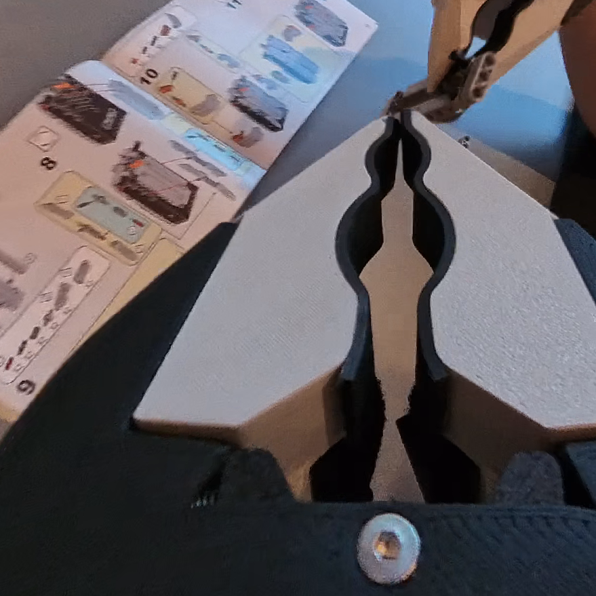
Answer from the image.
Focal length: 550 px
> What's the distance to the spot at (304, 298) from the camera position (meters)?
0.08
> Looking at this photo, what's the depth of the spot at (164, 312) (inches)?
3
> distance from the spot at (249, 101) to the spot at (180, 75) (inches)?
2
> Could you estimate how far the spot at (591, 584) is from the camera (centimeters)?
5
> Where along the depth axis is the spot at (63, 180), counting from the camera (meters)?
0.32
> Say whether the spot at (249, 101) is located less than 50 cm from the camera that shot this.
Yes.
